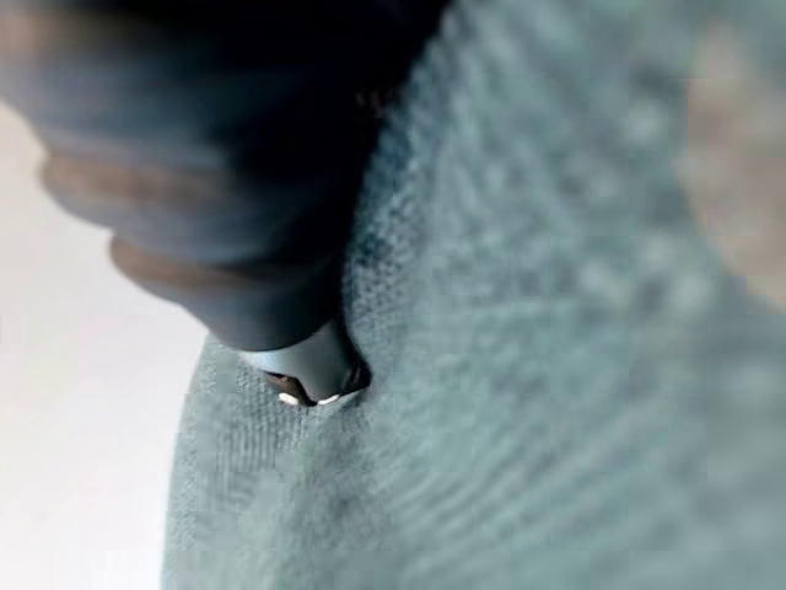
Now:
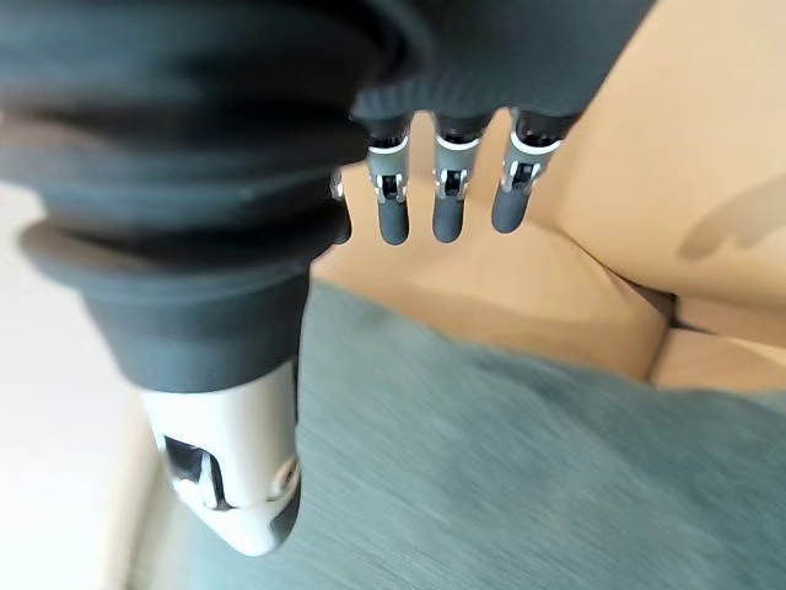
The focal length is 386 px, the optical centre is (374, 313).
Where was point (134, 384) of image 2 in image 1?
moved
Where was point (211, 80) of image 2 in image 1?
on the gripper
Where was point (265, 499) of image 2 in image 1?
moved
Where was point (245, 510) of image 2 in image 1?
moved
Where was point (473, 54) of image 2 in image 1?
moved
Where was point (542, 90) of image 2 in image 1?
moved
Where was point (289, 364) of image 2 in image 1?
on the gripper
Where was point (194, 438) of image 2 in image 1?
moved
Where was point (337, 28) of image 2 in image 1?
moved
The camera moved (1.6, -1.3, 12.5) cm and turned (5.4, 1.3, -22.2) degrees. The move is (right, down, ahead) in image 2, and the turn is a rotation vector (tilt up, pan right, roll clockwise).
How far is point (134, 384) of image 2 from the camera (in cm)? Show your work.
In image 1: it moved, so can't triangulate
Depth ≈ 5.6 cm
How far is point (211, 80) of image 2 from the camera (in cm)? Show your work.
In image 1: it moves with the camera, so can't triangulate
Depth ≈ 3.9 cm
